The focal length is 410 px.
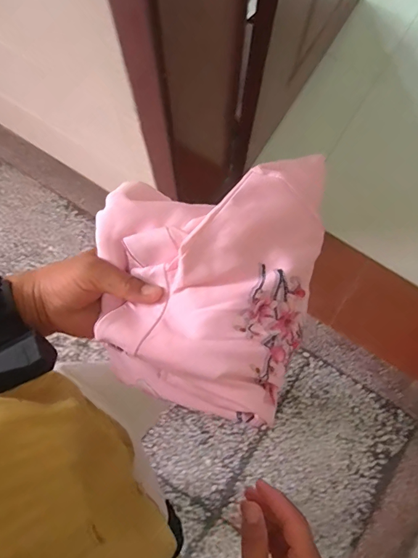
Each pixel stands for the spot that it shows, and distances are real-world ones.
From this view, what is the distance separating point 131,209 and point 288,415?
1.065m

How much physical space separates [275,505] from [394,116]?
1544 mm

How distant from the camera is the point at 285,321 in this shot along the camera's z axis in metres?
0.313

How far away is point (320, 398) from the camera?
1.247m

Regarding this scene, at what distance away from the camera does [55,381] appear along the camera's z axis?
40.5 centimetres

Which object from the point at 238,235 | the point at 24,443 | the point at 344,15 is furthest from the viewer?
the point at 344,15

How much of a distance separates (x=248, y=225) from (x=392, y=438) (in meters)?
1.164

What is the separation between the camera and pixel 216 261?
12.30 inches

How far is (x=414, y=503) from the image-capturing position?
1.185 metres

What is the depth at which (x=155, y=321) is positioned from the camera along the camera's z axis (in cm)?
32.0

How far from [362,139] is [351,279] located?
56.7cm

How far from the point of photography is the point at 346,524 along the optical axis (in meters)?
1.161

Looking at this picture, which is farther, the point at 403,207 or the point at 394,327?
the point at 403,207

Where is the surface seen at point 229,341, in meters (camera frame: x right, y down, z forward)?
(0.015, 0.047, 0.302)

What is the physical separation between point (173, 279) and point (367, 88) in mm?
1513

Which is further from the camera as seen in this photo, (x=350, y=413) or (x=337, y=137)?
(x=337, y=137)

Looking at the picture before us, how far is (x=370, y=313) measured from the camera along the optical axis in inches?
51.25

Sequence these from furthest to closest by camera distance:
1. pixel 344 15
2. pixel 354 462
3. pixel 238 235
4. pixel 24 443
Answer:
pixel 344 15, pixel 354 462, pixel 238 235, pixel 24 443

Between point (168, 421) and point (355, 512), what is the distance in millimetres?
603

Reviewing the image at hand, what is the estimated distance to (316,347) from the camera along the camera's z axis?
4.242 ft

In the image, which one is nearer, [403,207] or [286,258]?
[286,258]

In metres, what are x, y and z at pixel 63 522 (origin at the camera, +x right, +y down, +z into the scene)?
(-0.083, 0.139, 0.229)

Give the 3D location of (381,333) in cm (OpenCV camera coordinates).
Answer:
(54.5, 17.5, 129.1)
